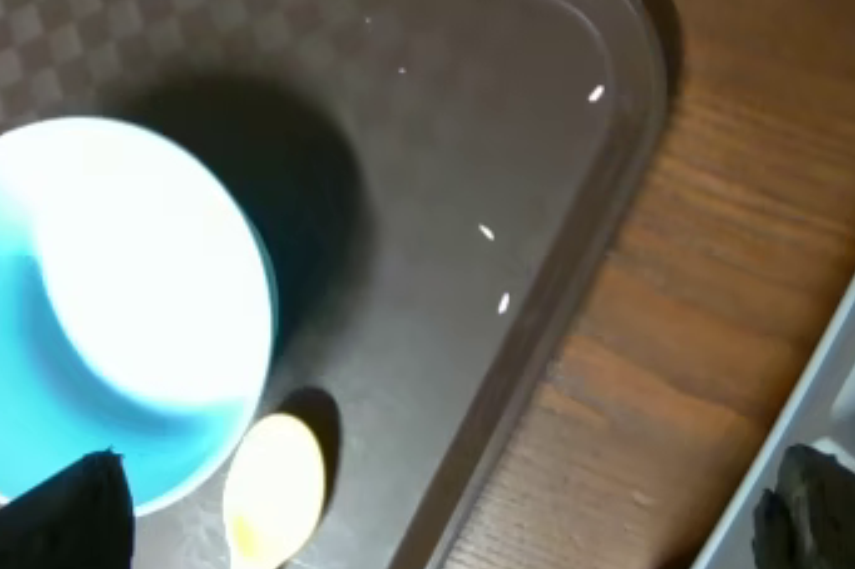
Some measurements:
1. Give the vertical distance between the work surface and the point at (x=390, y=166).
0.000 meters
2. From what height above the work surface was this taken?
0.272 meters
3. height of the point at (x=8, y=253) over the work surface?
0.015 meters
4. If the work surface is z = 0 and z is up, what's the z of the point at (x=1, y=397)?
0.025 meters
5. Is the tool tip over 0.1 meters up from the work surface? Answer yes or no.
yes
